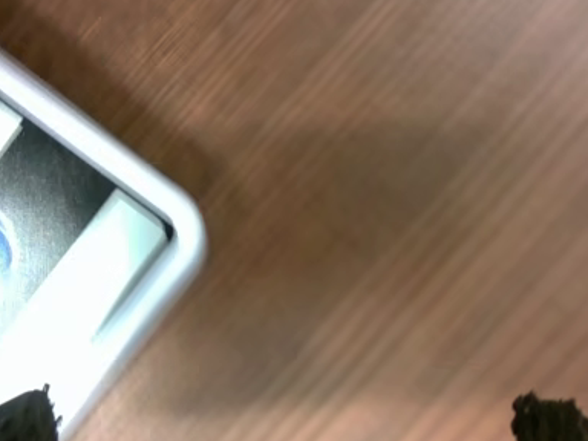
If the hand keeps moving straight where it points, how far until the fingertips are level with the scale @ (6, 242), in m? About 0.027 m.
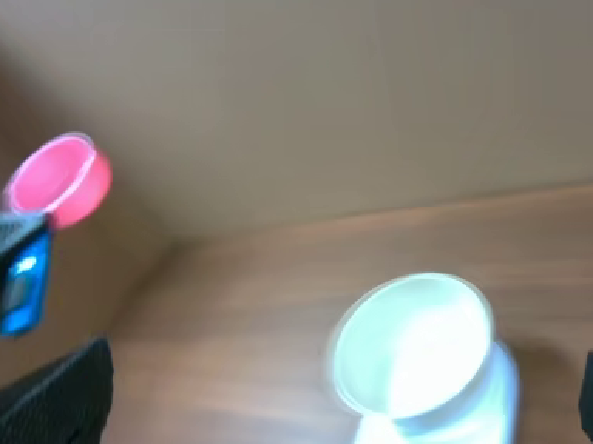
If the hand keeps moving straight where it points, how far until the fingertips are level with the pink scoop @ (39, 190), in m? About 0.284 m.
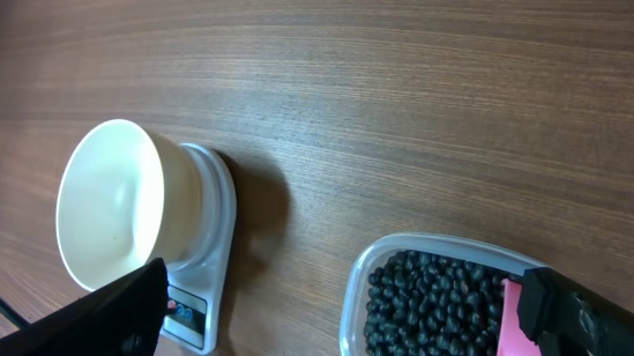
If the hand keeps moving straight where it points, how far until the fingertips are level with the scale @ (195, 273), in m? About 0.236 m.
